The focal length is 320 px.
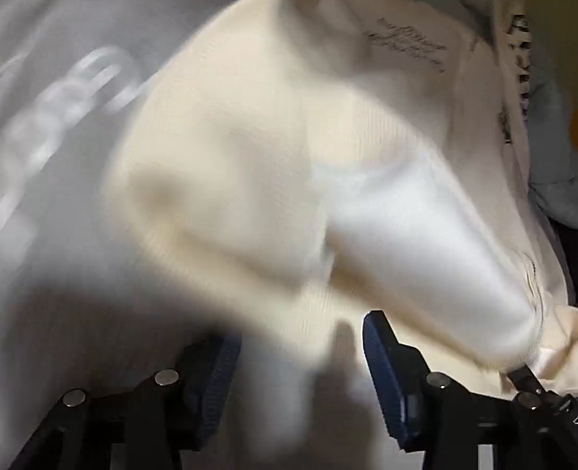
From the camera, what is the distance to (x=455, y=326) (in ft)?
0.471

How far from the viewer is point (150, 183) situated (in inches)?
3.85

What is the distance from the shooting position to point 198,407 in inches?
2.67

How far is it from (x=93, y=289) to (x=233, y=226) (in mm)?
50

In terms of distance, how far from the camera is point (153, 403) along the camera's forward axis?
2.57 inches

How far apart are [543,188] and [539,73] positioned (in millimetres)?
274

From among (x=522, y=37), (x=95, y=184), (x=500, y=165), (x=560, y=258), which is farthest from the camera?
(x=560, y=258)

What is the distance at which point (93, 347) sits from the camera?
77mm

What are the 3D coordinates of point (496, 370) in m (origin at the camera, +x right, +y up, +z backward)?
(0.137, -0.090, -0.169)

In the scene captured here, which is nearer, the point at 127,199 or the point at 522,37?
the point at 127,199

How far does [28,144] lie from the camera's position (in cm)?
8.4

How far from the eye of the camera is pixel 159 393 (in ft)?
0.226

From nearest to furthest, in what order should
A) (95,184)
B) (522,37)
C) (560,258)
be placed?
(95,184) < (522,37) < (560,258)

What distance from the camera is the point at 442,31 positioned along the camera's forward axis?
1.293 ft

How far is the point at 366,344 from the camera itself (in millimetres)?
108

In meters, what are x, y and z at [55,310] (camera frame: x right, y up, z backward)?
(-0.067, -0.021, -0.074)

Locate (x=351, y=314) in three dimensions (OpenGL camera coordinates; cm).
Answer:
(2.6, -3.3, -13.1)

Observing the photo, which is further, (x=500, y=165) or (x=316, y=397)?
(x=500, y=165)

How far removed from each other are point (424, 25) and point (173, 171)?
1.574 feet

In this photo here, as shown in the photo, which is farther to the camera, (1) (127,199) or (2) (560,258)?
(2) (560,258)

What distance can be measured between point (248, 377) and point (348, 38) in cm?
33.8

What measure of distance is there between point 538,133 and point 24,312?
0.827m

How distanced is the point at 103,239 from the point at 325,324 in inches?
3.39
